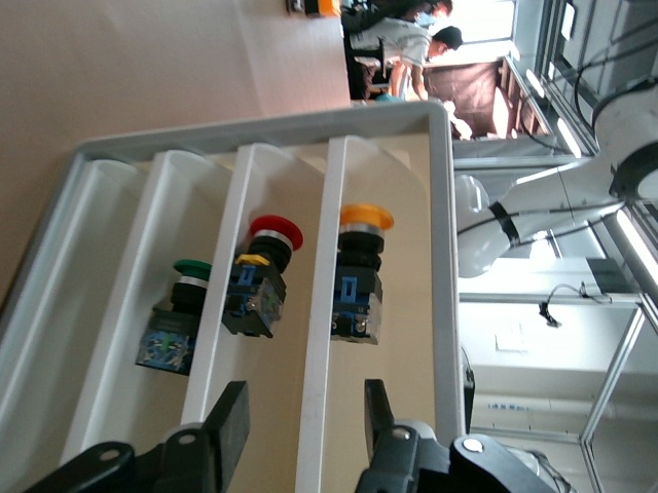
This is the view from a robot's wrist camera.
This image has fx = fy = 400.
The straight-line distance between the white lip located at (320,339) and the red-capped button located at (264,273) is 5.9 centimeters.
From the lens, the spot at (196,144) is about 29.0 centimeters away.
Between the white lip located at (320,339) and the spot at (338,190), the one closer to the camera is the white lip located at (320,339).
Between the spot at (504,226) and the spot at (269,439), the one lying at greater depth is the spot at (504,226).
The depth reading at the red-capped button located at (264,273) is 24.3 centimeters.
